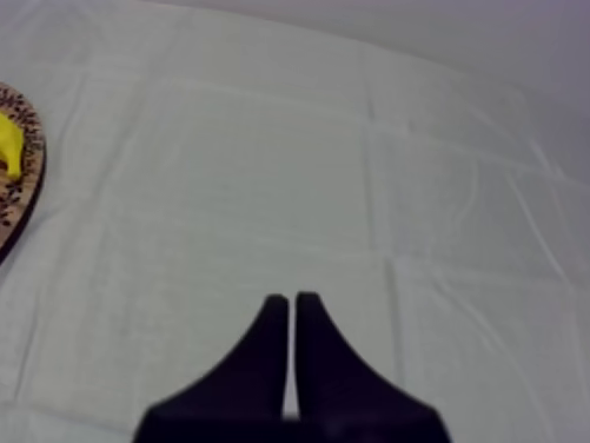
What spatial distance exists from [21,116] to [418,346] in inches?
15.77

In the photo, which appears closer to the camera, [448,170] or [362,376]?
[362,376]

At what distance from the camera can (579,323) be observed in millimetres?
347

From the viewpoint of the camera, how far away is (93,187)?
1.129 feet

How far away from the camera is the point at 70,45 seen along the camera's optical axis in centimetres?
47.4

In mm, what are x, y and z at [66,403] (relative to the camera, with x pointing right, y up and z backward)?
(-134, -106, -228)

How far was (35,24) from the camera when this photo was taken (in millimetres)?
495

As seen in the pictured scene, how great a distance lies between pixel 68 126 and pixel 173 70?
13.8cm

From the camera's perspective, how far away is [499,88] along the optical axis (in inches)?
23.72

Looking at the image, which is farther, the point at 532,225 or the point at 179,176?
the point at 532,225

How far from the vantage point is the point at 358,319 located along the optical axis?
31.2 centimetres

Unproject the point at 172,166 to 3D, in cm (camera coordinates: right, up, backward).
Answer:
(-10.4, 4.6, -37.7)

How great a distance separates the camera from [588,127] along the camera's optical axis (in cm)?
61.2

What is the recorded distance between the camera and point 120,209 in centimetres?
33.5

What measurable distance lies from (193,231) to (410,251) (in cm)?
17.2

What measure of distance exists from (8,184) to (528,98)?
66.8 cm

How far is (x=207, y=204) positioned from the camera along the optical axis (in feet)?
1.166

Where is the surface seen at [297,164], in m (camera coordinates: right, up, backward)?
(0.002, 0.051, -0.407)

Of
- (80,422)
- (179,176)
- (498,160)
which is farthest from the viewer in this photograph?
(498,160)

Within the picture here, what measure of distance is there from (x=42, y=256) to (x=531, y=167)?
509 mm

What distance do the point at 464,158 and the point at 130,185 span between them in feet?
1.109

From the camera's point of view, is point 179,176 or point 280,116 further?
point 280,116

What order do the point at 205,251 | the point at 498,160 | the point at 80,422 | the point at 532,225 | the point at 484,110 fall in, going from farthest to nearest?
the point at 484,110
the point at 498,160
the point at 532,225
the point at 205,251
the point at 80,422
